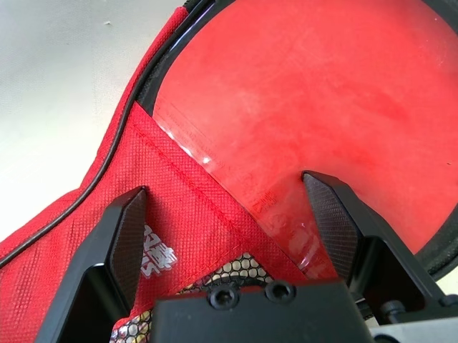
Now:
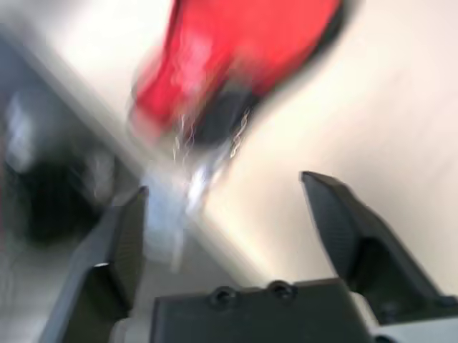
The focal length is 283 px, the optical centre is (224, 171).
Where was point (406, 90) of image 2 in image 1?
out of view
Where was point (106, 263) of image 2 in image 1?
on the gripper
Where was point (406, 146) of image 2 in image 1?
out of view
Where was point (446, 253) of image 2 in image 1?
out of view
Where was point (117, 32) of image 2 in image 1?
out of view
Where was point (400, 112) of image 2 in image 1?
out of view
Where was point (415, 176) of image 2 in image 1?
out of view
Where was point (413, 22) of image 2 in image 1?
out of view
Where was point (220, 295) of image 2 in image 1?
on the gripper
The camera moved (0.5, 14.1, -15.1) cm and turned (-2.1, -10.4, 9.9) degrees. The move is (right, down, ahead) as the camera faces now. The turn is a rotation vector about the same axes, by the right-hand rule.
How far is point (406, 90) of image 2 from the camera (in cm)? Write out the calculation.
In image 1: out of view, so can't triangulate
Depth by eye ≈ 25.9 cm
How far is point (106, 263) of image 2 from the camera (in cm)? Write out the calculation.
In image 1: it moves with the camera, so can't triangulate
Depth by eye ≈ 7.9 cm
